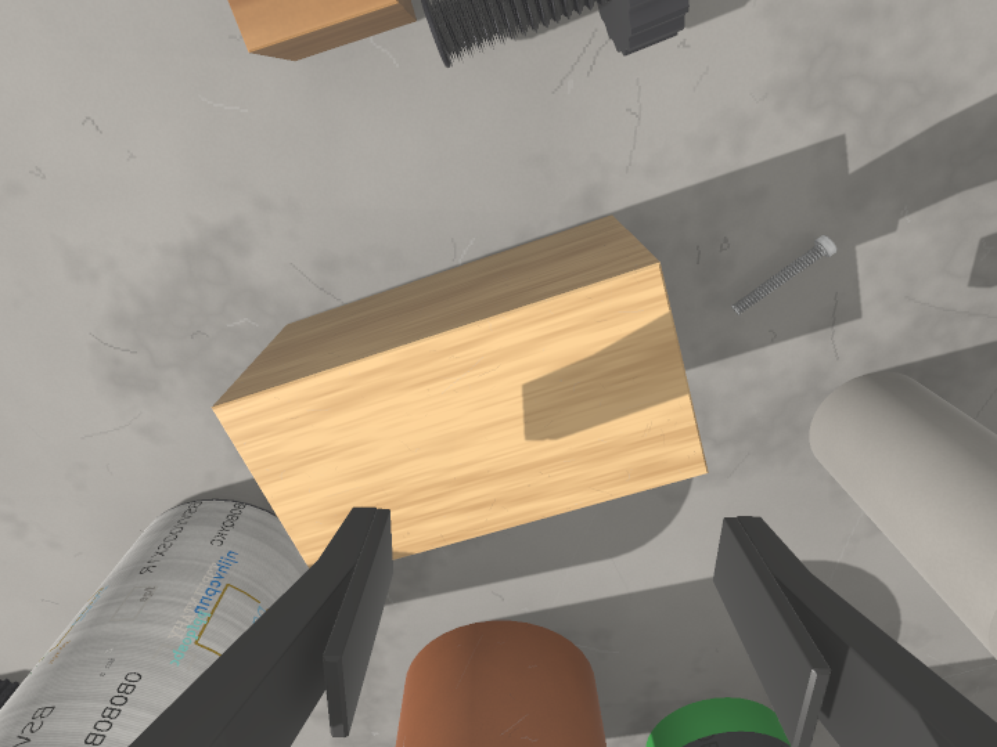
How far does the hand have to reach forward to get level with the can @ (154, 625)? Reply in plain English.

The remaining forward travel before the fingers are even with the can @ (154, 625) is 0.029 m.

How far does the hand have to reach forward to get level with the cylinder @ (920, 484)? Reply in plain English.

The remaining forward travel before the fingers are even with the cylinder @ (920, 484) is 0.041 m.

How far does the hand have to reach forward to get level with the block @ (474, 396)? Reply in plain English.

The remaining forward travel before the fingers are even with the block @ (474, 396) is 0.029 m.

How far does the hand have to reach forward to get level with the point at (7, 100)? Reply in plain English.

The remaining forward travel before the fingers are even with the point at (7, 100) is 0.076 m.

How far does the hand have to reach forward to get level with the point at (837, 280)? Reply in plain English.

The remaining forward travel before the fingers are even with the point at (837, 280) is 0.085 m.

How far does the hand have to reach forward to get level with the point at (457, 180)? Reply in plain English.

The remaining forward travel before the fingers are even with the point at (457, 180) is 0.080 m.

